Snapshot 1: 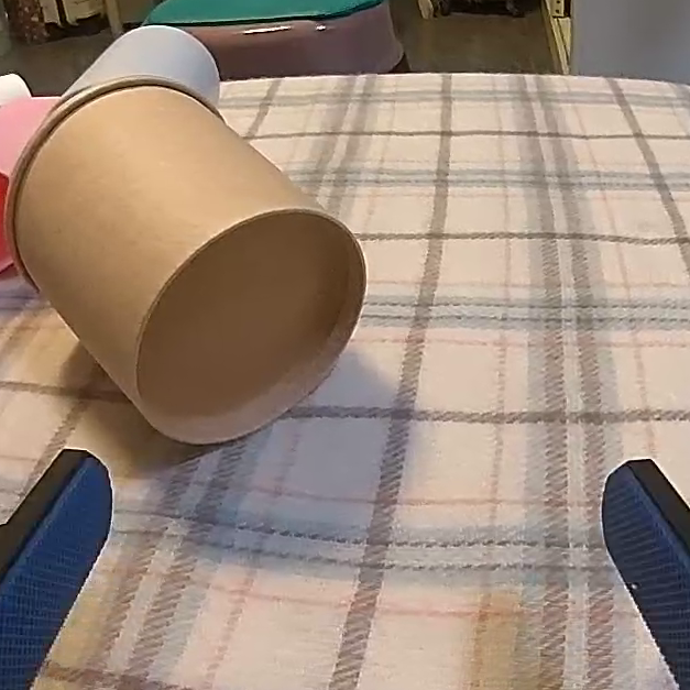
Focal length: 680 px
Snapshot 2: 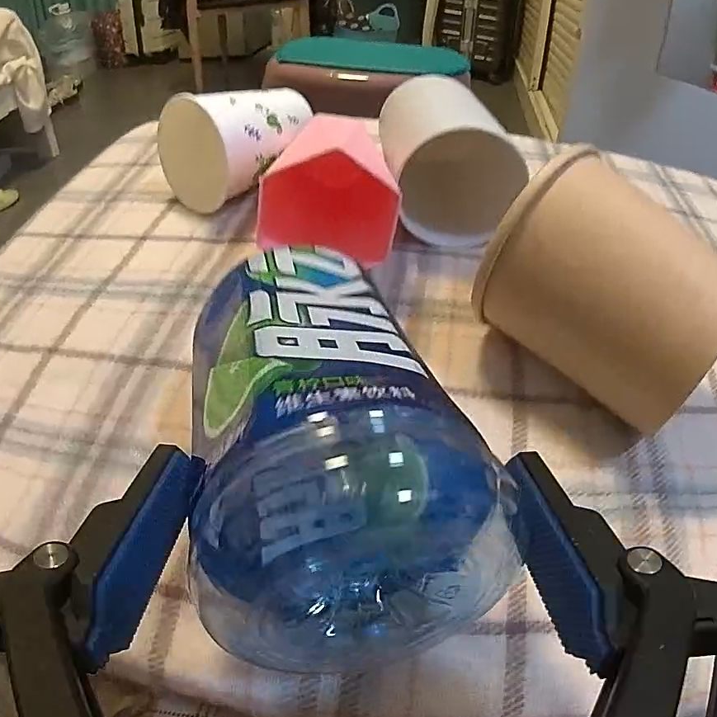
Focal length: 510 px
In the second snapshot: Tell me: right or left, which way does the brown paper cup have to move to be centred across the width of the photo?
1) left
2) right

1

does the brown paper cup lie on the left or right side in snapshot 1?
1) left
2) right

1

